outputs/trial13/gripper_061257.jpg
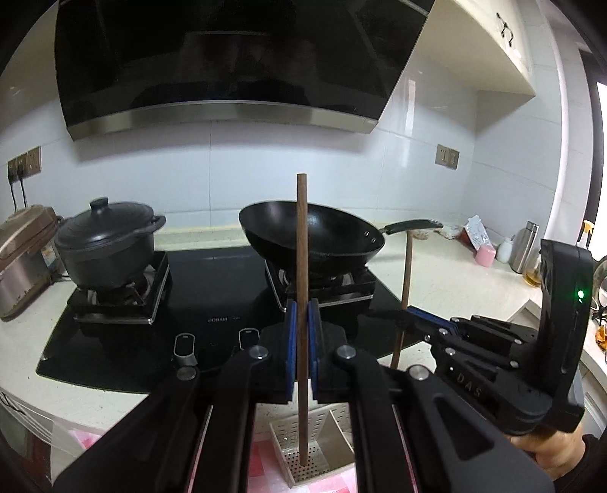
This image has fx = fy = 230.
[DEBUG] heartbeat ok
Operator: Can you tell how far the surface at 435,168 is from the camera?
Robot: 0.877 m
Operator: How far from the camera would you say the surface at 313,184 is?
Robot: 0.750 m
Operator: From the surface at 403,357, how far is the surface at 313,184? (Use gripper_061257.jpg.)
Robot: 0.583 m
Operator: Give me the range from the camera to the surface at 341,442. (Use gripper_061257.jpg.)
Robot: 0.204 m
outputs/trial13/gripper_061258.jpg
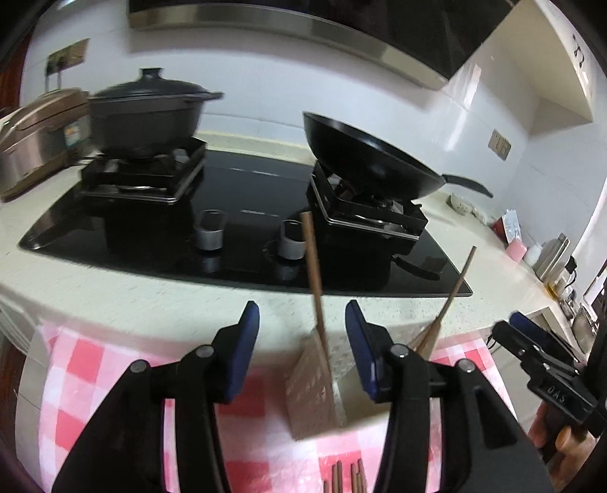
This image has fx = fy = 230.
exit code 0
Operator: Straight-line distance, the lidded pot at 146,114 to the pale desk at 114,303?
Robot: 0.257 m
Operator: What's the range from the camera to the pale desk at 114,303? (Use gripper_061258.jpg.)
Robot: 0.179 m
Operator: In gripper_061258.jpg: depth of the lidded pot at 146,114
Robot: 0.236 m
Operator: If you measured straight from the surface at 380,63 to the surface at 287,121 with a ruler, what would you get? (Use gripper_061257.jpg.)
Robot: 0.304 m
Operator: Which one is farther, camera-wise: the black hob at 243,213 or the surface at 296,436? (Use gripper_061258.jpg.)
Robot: the black hob at 243,213
